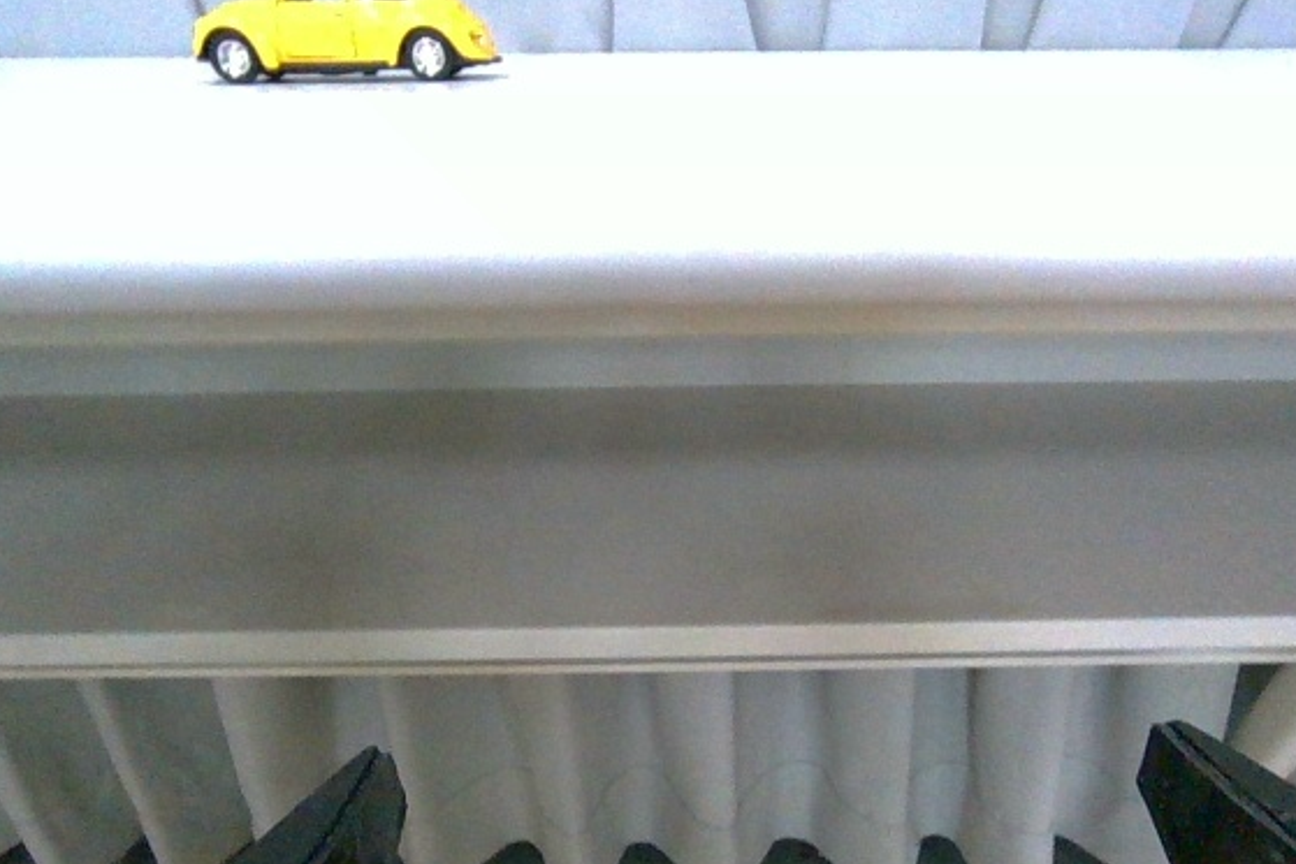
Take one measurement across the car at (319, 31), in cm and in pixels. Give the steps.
True span ≈ 14.1 cm
Opposite edges: (195, 33), (487, 29)
Span in the image = √((487 - 195)² + (33 - 29)²) = 292 px
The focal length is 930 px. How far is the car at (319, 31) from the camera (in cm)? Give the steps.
Distance = focal length · true span / span in the image = 930 · 14.1 / 292 = 44.9 cm
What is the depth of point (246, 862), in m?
0.081
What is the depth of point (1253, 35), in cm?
57.0
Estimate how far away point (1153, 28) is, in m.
0.569
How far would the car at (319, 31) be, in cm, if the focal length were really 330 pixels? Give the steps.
Distance = focal length · true span / span in the image = 330 · 14.1 / 292 = 15.9 cm
